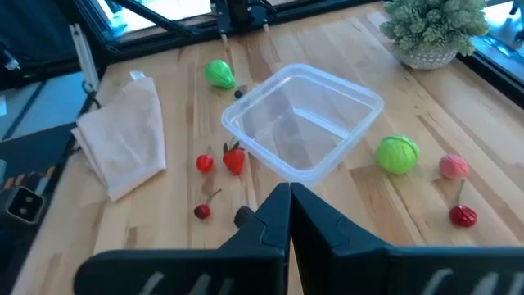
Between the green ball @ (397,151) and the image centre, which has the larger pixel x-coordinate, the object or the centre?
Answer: The object.
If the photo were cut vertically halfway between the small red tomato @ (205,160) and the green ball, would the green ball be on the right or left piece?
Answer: Right.
